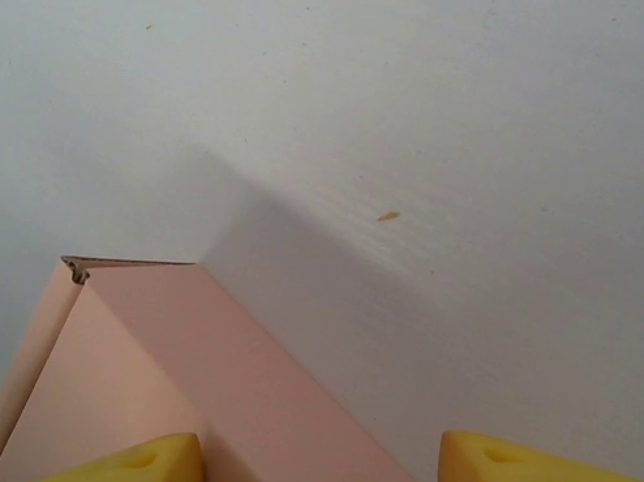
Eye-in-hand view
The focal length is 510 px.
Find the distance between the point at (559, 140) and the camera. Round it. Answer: I'd say 9cm.
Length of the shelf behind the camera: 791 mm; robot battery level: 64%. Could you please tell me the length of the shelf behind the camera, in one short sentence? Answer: The shelf behind the camera is 791 mm long.
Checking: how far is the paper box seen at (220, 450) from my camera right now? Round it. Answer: Around 9cm.
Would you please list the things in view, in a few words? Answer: Cardboard box, gripper fingertips, pale surface, small specks
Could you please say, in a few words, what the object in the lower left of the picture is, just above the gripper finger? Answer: A cardboard box
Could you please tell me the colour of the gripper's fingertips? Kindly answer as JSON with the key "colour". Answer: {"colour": "yellow"}
